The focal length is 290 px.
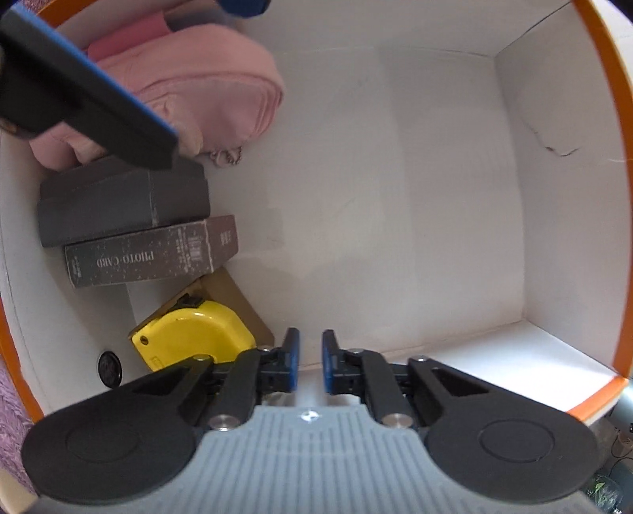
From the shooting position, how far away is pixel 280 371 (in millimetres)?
88

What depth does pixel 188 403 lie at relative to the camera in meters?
0.064

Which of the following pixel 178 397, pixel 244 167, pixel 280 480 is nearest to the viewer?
pixel 280 480

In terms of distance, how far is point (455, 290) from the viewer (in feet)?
0.595

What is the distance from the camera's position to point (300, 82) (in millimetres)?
146

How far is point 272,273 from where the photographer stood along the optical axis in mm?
171

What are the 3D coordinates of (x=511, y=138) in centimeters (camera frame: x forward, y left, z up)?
(15.7, -13.4, 9.0)

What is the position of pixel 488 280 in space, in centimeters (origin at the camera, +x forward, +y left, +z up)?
(18.1, -11.9, -0.8)

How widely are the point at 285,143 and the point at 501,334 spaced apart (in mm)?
196

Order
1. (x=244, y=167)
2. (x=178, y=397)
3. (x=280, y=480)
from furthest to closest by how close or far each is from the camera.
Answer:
(x=244, y=167)
(x=178, y=397)
(x=280, y=480)

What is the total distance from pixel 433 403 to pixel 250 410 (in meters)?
0.045

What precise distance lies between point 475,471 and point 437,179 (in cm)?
16.1

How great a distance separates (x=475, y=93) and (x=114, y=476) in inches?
9.44

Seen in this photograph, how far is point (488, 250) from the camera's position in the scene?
17.6 centimetres

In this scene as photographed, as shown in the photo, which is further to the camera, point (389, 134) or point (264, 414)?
point (389, 134)

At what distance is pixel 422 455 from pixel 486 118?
0.645ft

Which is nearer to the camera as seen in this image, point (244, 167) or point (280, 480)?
point (280, 480)

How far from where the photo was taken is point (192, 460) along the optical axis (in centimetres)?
4.4

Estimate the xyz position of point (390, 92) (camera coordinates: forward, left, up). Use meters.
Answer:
(0.150, -0.044, 0.105)

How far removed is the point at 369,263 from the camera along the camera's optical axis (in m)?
0.174

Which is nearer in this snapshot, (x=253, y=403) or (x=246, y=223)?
(x=253, y=403)

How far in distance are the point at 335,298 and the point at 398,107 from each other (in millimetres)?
122

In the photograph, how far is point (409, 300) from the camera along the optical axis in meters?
0.181
